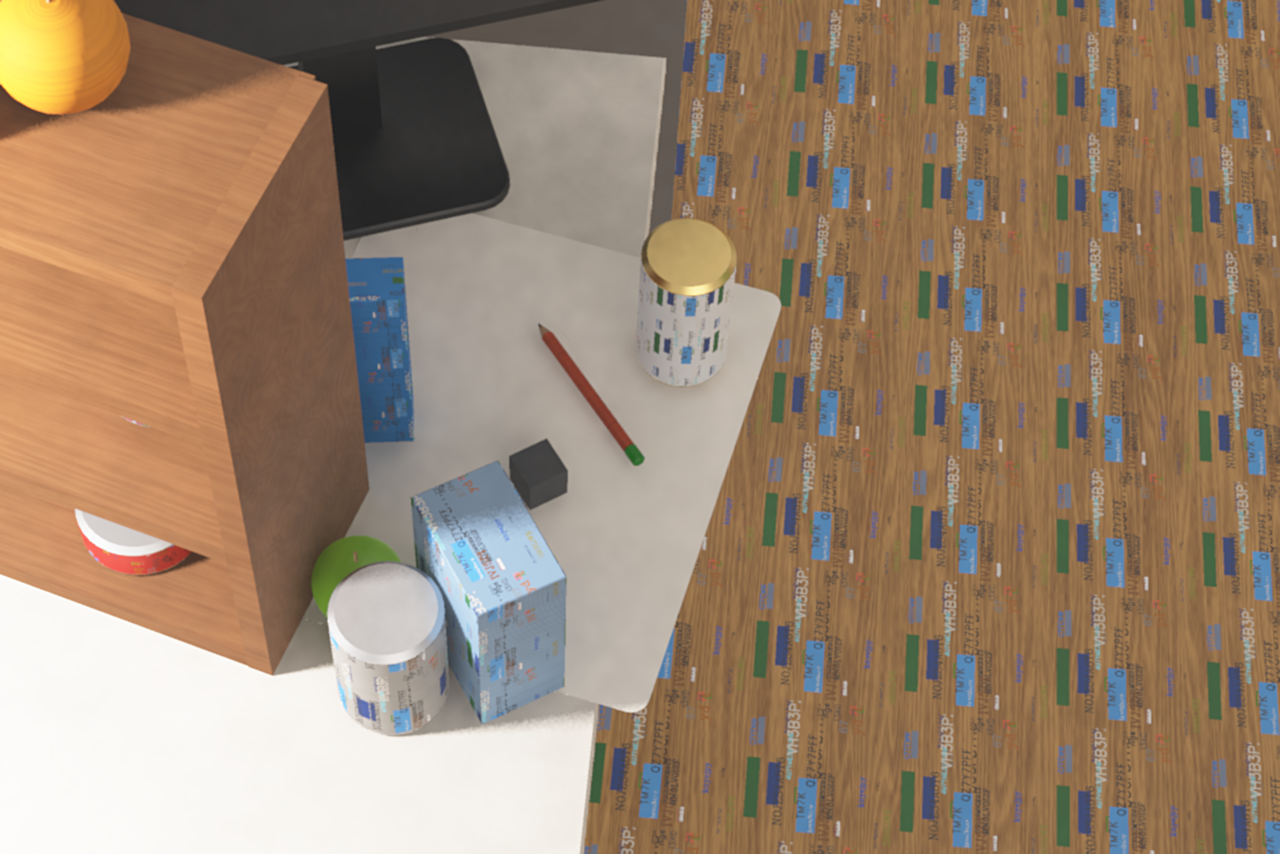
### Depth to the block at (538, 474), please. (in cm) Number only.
180

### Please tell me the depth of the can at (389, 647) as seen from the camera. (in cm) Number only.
164

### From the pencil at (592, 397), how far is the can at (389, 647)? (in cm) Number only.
30

